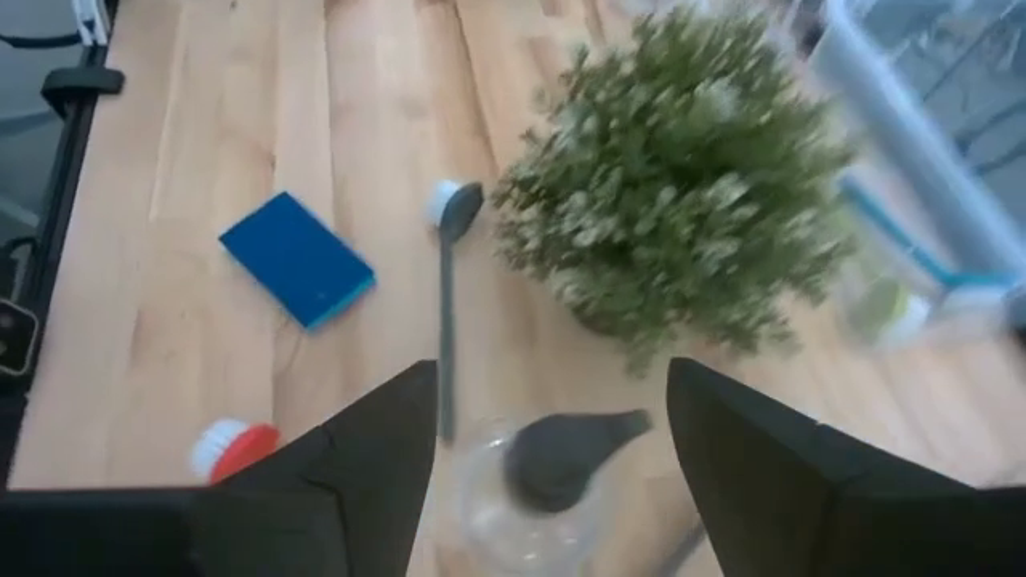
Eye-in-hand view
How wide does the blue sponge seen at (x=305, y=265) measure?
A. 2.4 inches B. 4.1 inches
A

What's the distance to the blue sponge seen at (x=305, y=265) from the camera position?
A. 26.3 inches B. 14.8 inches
B

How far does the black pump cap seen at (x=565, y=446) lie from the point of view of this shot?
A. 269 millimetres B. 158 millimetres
B

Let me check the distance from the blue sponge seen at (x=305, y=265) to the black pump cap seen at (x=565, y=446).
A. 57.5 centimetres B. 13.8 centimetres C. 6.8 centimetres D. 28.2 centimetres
D

